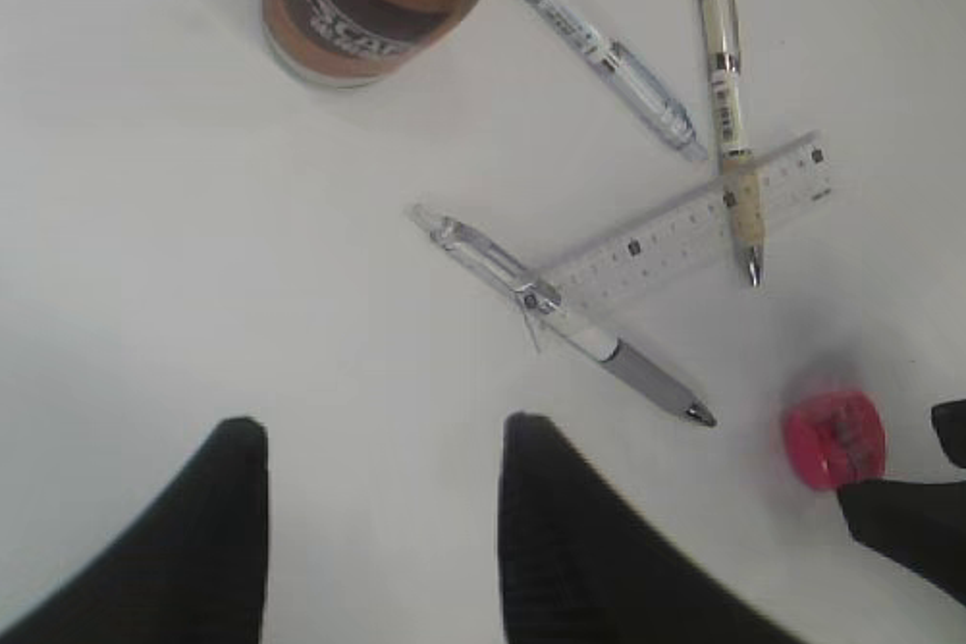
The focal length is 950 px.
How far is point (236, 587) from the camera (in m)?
0.10
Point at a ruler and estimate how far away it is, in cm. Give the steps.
Position in the image: (683, 234)
Edge pixels: (676, 199), (706, 262)
Size in pixels = √((706 − 676)² + (262 − 199)²) = 70 px
Actual size ≈ 2.8 cm
Distance from the camera = focal length × actual size ÷ size in pixels = 950 × 2.8 ÷ 70 = 38.0 cm
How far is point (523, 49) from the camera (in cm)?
37.2
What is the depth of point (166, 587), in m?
0.08
